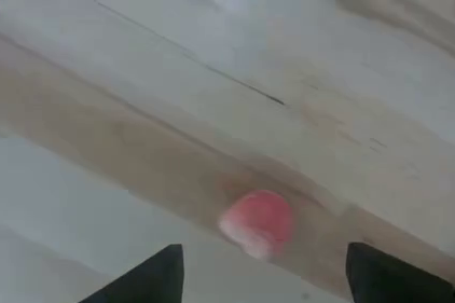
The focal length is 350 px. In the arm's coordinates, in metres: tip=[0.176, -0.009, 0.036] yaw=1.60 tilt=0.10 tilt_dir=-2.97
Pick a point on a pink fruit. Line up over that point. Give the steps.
Pink fruit: at (259, 222)
Spot straight below the gripper: (259, 213)
Gap right in the picture: about 0.000 m
Gap up in the picture: about -0.004 m
Picture right, in the arm's axes = (cos(yaw), sin(yaw)) = (cos(1.60), sin(1.60)) = (-0.029, 1.000)
Picture up, in the arm's axes = (-sin(yaw), cos(yaw)) = (-1.000, -0.029)
Move = gap right * picture right + gap up * picture up = 0.000 * (-0.029, 1.000) + (-0.004) * (-1.000, -0.029) = (0.004, 0.000) m
Goal = tip + move = (0.176, -0.009) + (0.004, 0.000) = (0.180, -0.009) m
Length of the move = sqrt(0.004^2 + 0.000^2) = 0.004 m
Lined up before moving (within 0.02 m)? 0.004 < 0.02, so yes
